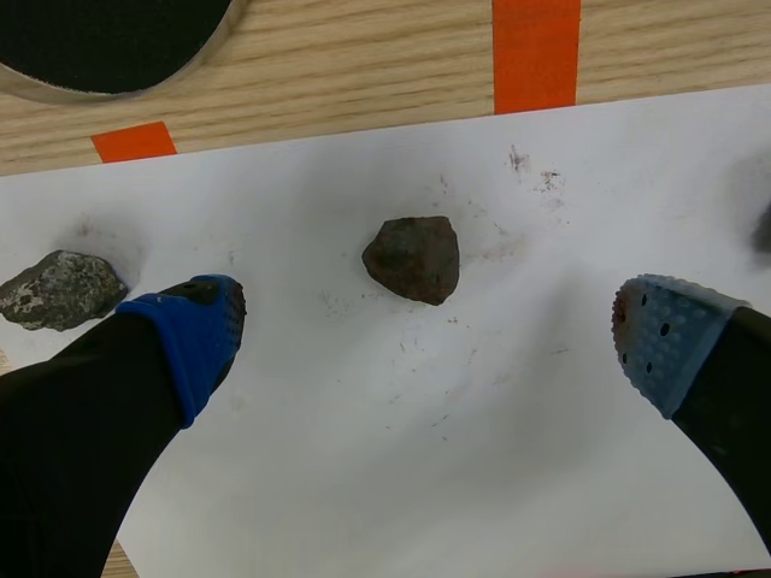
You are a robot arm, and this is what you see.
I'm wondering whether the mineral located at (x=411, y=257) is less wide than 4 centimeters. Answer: yes
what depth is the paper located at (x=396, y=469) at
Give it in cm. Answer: 17.7 centimeters
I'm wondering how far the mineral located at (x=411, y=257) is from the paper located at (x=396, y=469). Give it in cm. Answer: 9.5 centimeters
